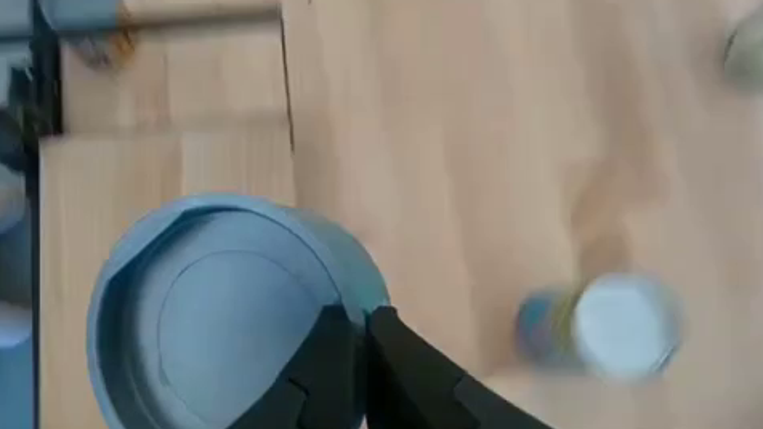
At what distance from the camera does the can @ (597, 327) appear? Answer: 32.9 cm from the camera.
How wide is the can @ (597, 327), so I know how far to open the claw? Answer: Just about 6.0 cm.
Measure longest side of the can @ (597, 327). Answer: 10.9 cm, roughly.
